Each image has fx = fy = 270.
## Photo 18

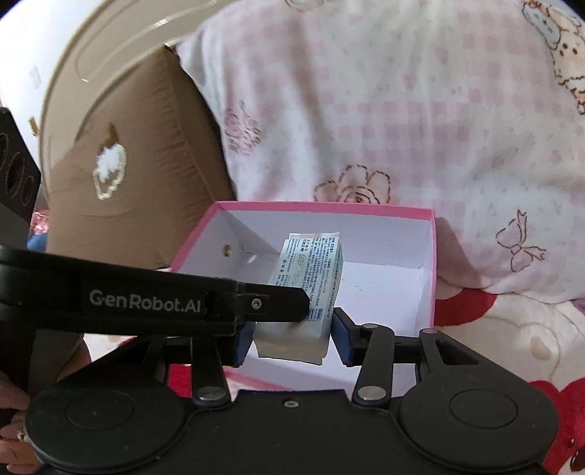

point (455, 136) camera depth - 22.6 centimetres
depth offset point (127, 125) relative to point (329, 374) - 6.9 centimetres
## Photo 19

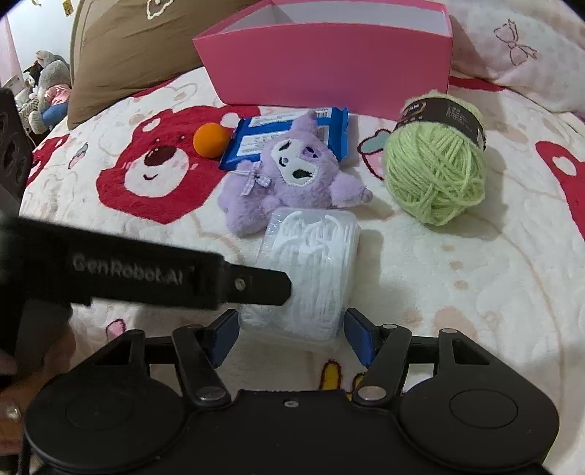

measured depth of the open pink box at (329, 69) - 22.5 centimetres
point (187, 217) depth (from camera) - 23.9 centimetres
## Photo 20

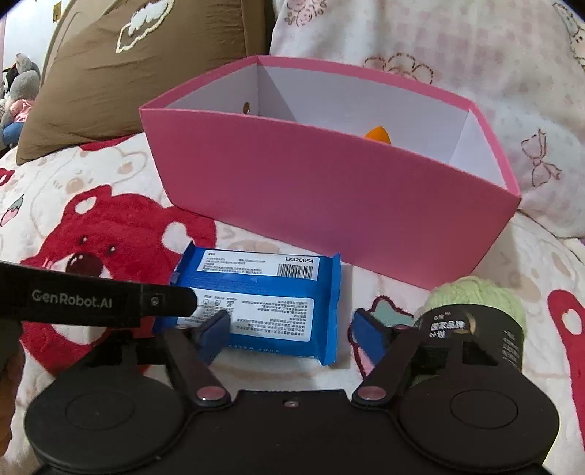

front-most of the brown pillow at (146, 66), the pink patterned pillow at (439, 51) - the pink patterned pillow
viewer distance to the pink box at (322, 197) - 18.1 centimetres
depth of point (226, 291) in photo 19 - 11.5 centimetres
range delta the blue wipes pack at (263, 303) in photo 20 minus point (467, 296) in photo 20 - 5.3 centimetres
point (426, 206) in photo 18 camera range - 28.3 centimetres
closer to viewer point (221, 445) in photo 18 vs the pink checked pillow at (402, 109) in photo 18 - point (221, 445) in photo 18
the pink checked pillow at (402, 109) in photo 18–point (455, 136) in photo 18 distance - 6.3 centimetres
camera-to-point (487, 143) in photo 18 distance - 20.9 centimetres
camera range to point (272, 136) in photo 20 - 15.9 centimetres
